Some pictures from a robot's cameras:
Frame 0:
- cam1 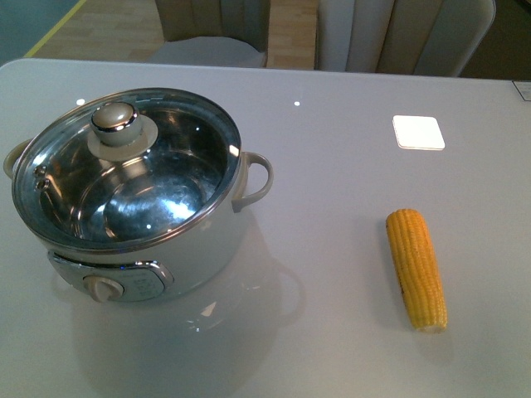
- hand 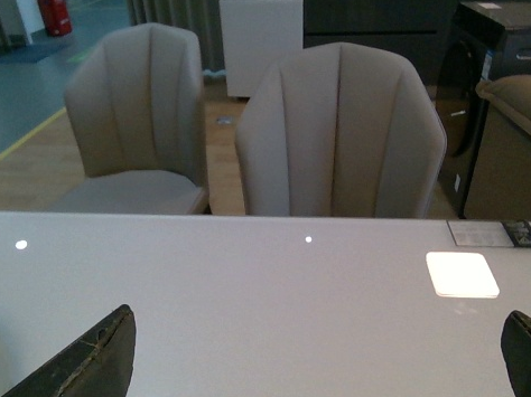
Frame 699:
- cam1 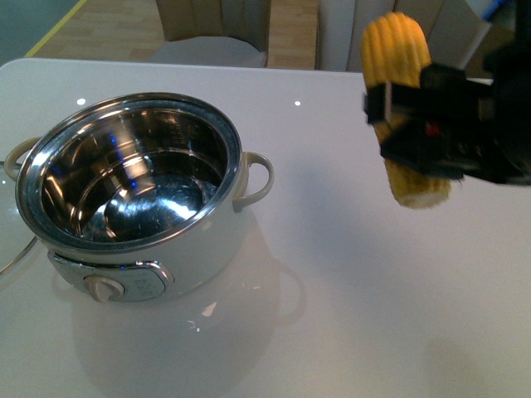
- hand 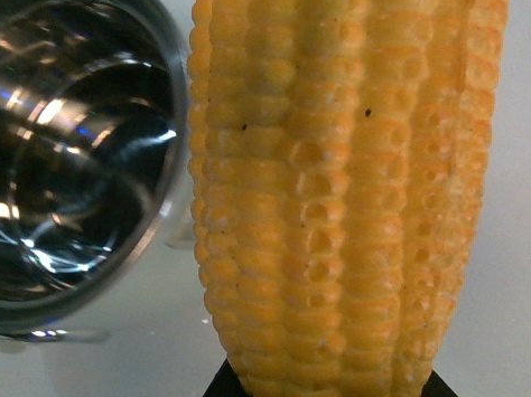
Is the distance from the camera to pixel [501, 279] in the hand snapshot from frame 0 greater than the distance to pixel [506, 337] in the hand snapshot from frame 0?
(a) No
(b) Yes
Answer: b
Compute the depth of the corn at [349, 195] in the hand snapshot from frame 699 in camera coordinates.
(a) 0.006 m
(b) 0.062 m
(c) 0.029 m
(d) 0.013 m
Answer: b
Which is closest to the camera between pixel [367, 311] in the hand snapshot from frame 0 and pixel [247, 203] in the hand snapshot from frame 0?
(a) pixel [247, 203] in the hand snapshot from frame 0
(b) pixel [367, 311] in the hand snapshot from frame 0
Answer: b
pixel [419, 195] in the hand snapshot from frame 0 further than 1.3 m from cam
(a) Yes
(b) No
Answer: b
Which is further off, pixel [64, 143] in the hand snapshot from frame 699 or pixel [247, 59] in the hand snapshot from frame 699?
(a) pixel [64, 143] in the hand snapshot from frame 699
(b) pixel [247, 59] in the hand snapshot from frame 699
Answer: a
